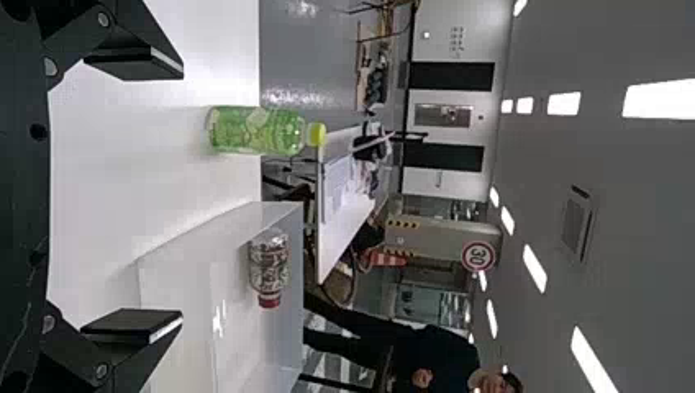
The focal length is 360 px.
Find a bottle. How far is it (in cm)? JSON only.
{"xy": [249, 130], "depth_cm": 45.0}
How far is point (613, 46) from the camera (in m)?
3.644
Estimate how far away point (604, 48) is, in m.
3.855
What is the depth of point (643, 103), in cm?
289.4
